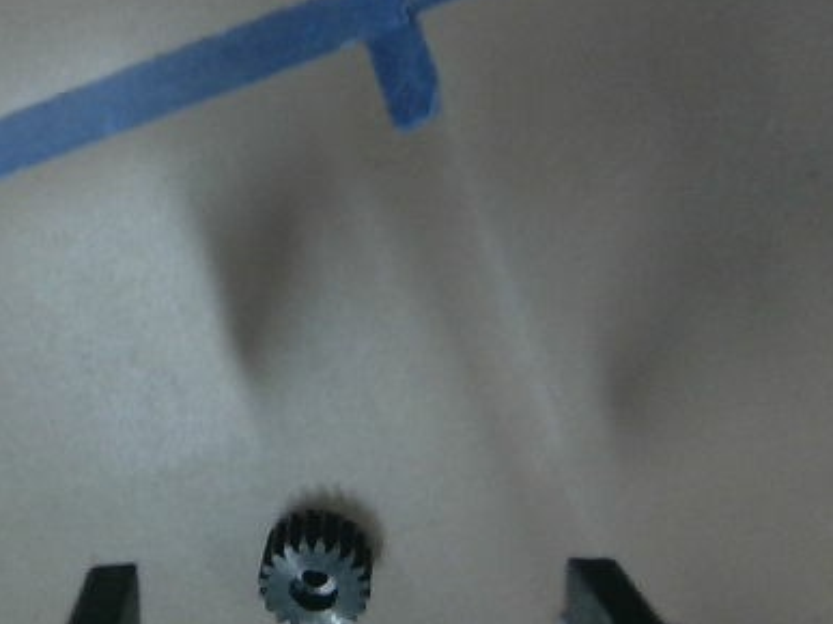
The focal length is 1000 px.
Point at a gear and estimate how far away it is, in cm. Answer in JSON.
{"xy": [317, 560], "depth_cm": 19.0}
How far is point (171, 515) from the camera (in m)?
0.201
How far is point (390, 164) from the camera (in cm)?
17.6
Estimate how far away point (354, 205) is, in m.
0.179
